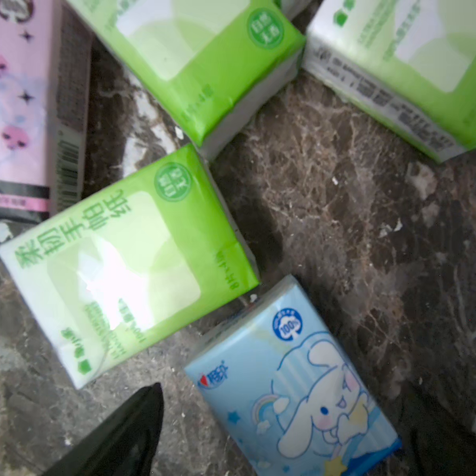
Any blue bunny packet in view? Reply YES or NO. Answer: YES
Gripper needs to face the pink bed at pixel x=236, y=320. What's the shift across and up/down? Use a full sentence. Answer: I'd need a view that shows the pink bed, and this one doesn't.
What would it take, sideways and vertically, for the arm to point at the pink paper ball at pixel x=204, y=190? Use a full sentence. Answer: I don't see any pink paper ball in this image.
